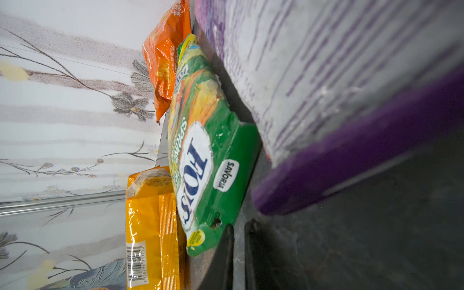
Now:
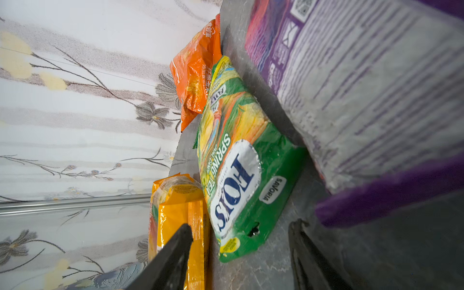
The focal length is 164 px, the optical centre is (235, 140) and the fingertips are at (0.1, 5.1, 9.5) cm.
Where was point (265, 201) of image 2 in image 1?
[221, 189]
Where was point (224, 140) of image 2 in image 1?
[182, 125]
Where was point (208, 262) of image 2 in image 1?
[185, 255]
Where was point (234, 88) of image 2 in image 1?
[195, 67]
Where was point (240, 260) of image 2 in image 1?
[211, 253]
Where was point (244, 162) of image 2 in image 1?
[197, 146]
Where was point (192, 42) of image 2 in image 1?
[160, 23]
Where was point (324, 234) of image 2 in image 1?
[280, 221]
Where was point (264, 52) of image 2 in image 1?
[208, 14]
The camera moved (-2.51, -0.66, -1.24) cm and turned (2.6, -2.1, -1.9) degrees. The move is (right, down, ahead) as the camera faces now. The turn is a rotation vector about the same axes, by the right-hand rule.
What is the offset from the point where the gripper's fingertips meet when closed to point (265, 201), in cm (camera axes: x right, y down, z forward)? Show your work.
Match in image 1: (221, 189)
Lens distortion: small
With the camera's turn undone = (221, 189) rotated by (-2.6, 2.1, 1.9) degrees = (225, 197)
Parallax in x = 225 − 265 = -40 px
Pixels from centre = 225 − 235 = -10 px
Depth = (focal length × move right − pixels from centre × move ahead) / parallax = (164 × (-2.51) − (-10) × (-1.24)) / (-40) = (-411.64 − 12.4) / (-40) = -424.04 / (-40) = 10.6 cm
Right of the camera ≈ 1.9 cm
Down from the camera ≈ 3.7 cm
From the fingertips = (right, down, depth) − fingertips = (1.9, 3.7, 10.6) − (0.1, 5.1, 9.5) = (1.8, -1.4, 1.1) cm
Would the fingertips close on that exact spot? no
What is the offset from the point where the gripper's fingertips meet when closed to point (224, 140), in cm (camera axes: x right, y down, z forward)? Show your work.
Match in image 1: (182, 125)
Lens distortion: small
With the camera's turn undone = (182, 125) rotated by (-2.6, 2.1, 1.9) degrees = (189, 131)
Parallax in x = 189 − 224 = -35 px
Pixels from centre = 189 − 235 = -46 px
Depth = (focal length × move right − pixels from centre × move ahead) / parallax = (164 × (-2.51) − (-46) × (-1.24)) / (-35) = (-411.64 − 57.04) / (-35) = -468.68 / (-35) = 13.4 cm
Right of the camera = (x − centre x) × depth / focal length = (224 − 235) × 13.4 / 164 = -0.9 cm
Down from the camera = (y − centre y) × depth / focal length = (140 − 140) × 13.4 / 164 = 0.0 cm
From the fingertips = (right, down, depth) − fingertips = (-0.9, 0.0, 13.4) − (0.1, 5.1, 9.5) = (-1.0, -5.1, 3.9) cm
Would the fingertips close on that exact spot? no
